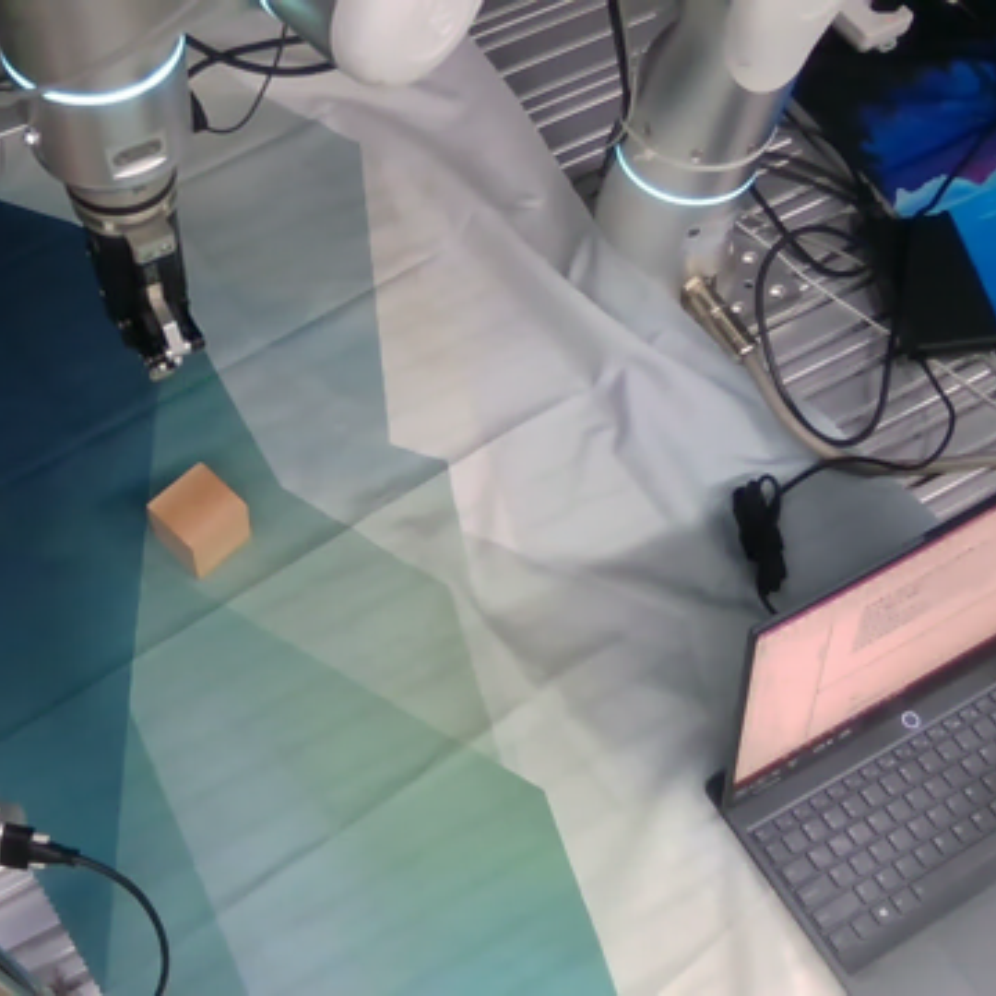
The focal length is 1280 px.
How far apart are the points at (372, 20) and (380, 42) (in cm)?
1.3
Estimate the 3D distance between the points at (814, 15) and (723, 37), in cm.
6.7
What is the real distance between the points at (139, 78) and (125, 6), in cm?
4.8
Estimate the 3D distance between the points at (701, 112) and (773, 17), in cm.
10.9
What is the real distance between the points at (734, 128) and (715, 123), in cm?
1.8
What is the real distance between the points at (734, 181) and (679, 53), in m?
0.141
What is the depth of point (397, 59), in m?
0.643
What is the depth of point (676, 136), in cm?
102.5
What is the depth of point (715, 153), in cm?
103.0
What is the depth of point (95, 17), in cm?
63.6
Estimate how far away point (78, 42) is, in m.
0.646
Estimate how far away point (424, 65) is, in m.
0.663
